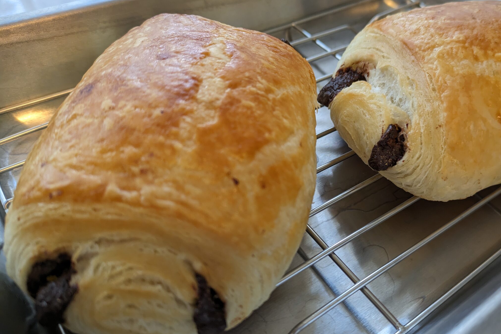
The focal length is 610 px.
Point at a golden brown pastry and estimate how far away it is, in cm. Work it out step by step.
Position in the image: (167, 184)
Edge pixels: (63, 321), (276, 40)
Apparent size = √((276 − 63)² + (321 − 40)²) = 353 px
True size ≈ 10.0 cm
Distance from the camera = focal length × true size ÷ apparent size = 610 × 10.0 ÷ 353 = 17.3 cm
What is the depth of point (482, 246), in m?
0.231
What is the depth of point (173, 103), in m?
0.178
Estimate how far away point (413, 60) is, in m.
0.222
